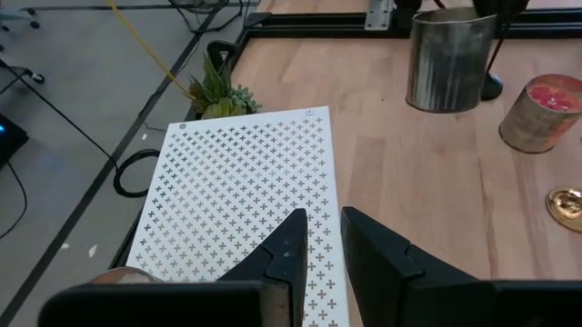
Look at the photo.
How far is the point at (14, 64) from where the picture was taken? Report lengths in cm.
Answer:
I'd say 254.2 centimeters.
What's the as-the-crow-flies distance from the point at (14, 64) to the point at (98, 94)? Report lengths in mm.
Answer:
Looks like 1138 millimeters.
